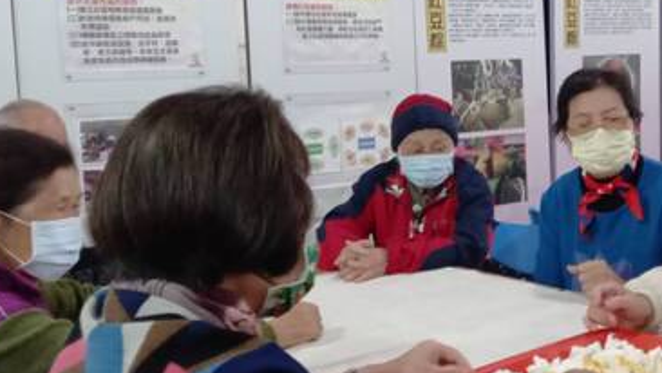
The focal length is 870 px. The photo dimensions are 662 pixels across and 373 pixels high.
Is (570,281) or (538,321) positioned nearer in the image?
(538,321)

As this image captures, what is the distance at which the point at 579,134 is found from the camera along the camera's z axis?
7.95 feet

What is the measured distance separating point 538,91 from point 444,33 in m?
0.67

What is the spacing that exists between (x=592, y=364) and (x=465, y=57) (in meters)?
2.87

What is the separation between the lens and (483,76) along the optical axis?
4.23 m

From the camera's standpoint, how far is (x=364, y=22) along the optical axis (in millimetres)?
3824

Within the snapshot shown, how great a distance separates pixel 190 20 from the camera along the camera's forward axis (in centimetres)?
337

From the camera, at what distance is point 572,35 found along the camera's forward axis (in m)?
4.50

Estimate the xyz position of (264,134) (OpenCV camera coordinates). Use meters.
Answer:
(-0.08, -0.06, 1.02)

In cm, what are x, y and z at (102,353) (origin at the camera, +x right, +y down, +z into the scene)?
(-24, 18, 96)

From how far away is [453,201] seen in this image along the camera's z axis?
3.04m

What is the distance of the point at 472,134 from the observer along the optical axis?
167 inches

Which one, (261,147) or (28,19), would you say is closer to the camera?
(261,147)

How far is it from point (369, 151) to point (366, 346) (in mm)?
2170

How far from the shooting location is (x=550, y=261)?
261 centimetres

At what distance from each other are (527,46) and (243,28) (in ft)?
5.34

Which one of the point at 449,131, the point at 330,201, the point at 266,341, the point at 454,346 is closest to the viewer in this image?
the point at 266,341

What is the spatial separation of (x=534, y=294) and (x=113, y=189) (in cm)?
136

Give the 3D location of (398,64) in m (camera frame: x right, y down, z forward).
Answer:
(0.31, -0.56, 3.95)

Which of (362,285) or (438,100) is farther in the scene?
(438,100)

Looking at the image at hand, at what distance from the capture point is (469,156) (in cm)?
425

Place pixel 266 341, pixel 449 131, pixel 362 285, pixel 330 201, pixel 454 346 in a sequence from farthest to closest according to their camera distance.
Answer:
pixel 330 201
pixel 449 131
pixel 362 285
pixel 454 346
pixel 266 341

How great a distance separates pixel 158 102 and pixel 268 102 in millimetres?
130
